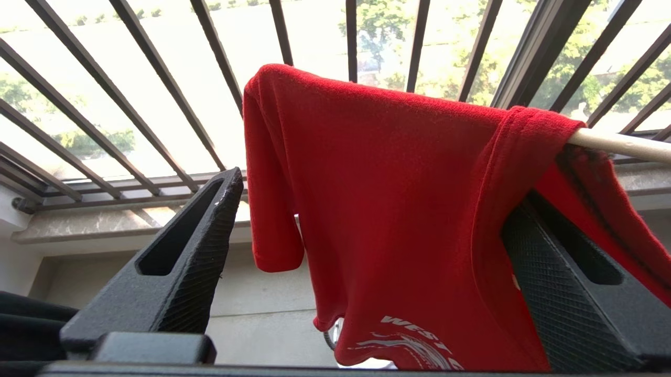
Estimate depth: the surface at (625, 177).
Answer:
106.8 centimetres
